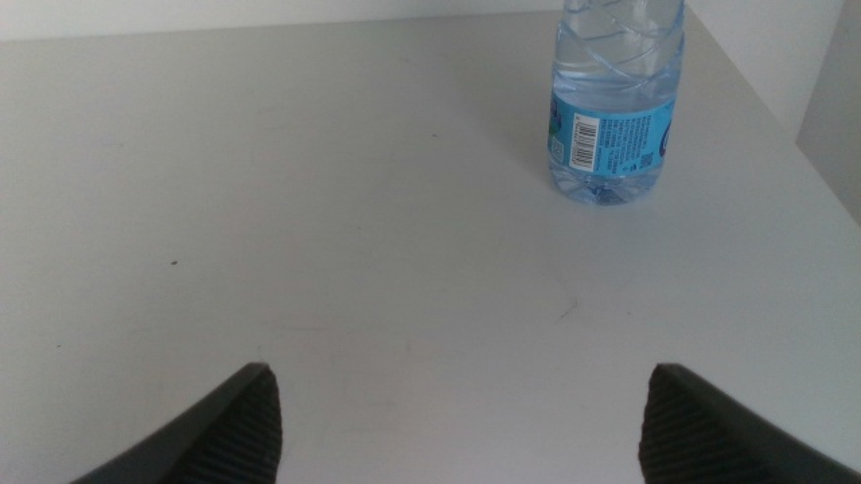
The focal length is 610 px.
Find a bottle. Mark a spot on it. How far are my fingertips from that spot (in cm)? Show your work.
Where the fingertips would meet: pixel (458, 409), depth: about 11.9 cm
Bottle: pixel (620, 38), depth: about 29.5 cm
Ahead = object depth - fingertip depth = 29.5 - 11.9 = 17.6 cm
Right of the fingertips: about 8.9 cm
Down from the fingertips: about -13.2 cm
Straight-line distance = sqrt(ahead^2 + right^2 + down^2) = sqrt(17.6^2 + 8.9^2 + (-13.2)^2) = 23.7 cm
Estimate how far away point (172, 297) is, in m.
0.316
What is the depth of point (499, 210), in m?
0.355
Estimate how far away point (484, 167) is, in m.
0.390
